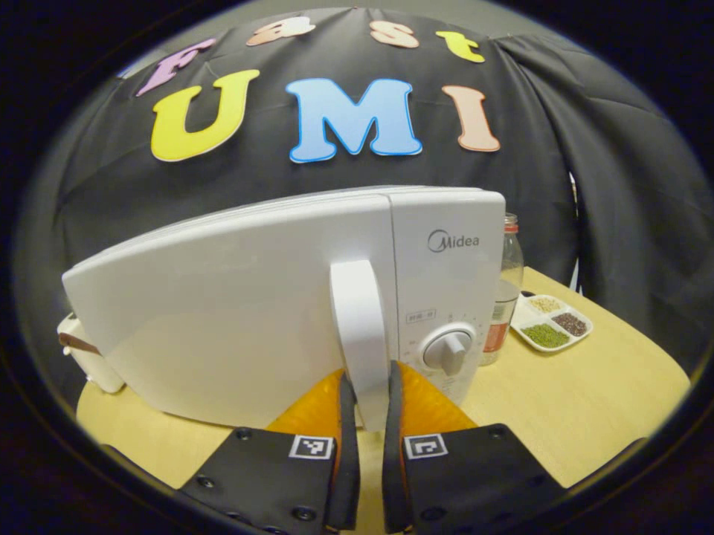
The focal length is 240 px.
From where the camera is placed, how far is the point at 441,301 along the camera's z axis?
13.6cm

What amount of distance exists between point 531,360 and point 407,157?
0.618m

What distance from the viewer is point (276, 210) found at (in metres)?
0.110

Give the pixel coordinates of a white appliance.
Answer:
(89,357)

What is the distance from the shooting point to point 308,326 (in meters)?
0.132

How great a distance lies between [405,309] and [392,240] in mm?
48

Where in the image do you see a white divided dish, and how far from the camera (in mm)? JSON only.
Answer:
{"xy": [551, 322], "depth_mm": 297}

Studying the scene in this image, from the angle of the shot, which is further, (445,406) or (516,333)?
(516,333)

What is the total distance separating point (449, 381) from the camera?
17.1 centimetres

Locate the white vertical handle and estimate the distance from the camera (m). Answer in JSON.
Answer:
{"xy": [359, 334], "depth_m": 0.098}

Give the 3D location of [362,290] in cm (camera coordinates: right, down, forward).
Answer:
(0.2, 1.1, 10.3)

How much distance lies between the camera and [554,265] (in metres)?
0.656

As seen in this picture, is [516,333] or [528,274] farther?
[528,274]

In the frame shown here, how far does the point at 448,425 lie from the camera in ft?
0.233

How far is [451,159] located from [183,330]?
2.448 ft

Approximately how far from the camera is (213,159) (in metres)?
0.475

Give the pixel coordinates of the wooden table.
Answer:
(586, 401)

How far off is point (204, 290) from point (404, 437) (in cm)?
12.9

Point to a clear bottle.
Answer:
(506, 290)

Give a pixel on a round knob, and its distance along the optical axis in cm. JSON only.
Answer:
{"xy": [448, 349], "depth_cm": 13.9}

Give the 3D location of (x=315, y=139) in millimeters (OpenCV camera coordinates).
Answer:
(-113, -378, 526)

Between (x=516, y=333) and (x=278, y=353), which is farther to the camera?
(x=516, y=333)

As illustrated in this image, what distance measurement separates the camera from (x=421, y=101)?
52.2cm
